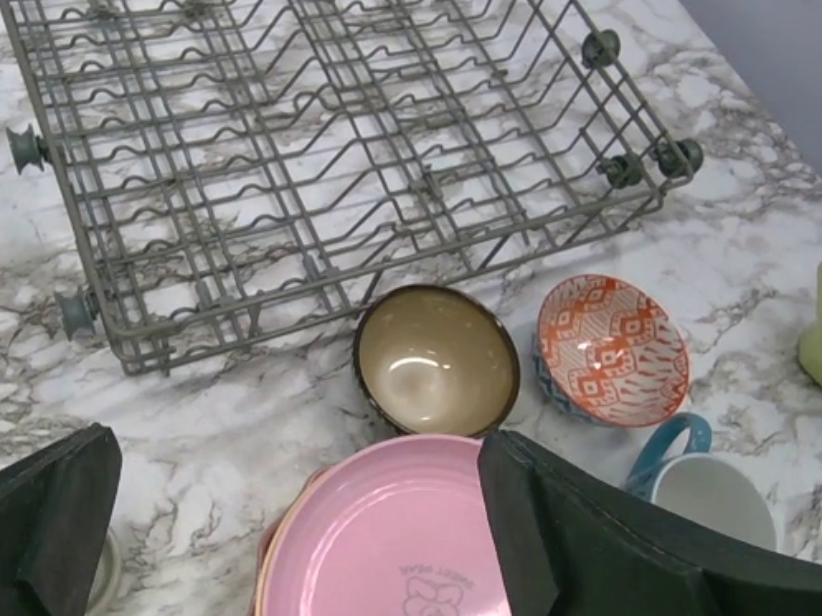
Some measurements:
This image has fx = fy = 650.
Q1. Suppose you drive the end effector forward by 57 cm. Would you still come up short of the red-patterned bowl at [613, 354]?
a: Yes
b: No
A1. b

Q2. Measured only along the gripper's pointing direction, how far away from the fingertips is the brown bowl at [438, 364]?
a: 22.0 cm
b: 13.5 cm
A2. a

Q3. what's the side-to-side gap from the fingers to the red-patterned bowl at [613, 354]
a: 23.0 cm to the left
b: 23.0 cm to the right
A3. b

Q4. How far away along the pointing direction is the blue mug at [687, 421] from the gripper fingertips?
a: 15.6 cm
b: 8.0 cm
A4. a

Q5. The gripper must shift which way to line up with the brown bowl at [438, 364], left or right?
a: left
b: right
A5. b

